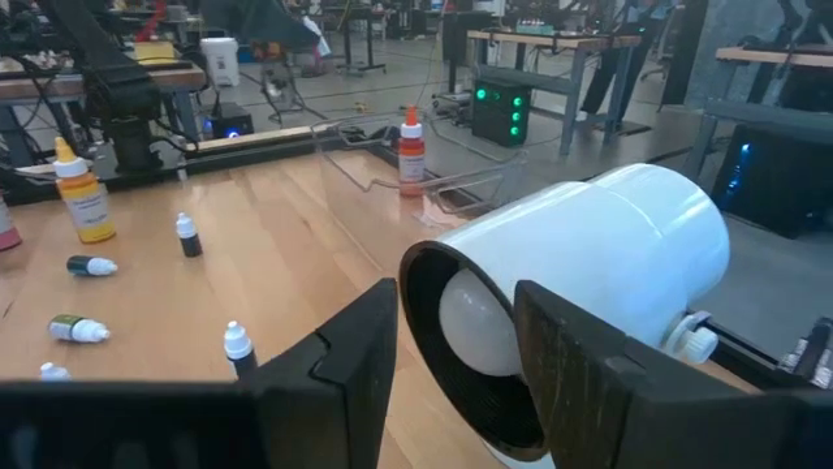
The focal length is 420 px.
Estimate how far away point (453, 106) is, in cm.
373.6
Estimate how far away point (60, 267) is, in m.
0.433
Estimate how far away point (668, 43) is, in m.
3.759
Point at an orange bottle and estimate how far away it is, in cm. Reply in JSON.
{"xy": [80, 188], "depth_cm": 45.3}
